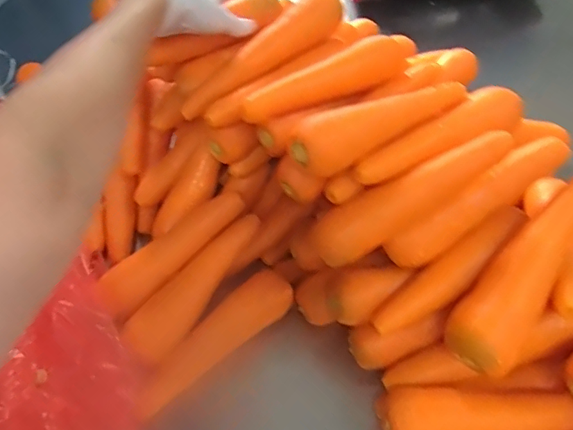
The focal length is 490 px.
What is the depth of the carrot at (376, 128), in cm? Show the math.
Endpoints: (297, 163), (458, 83)
Real size ≈ 14.8 cm
Size in pixels = √((458 - 297)² + (163 - 83)²) = 180 px
Depth = focal length × real size / size in pixels = 490 × 14.8 / 180 = 40.3 cm
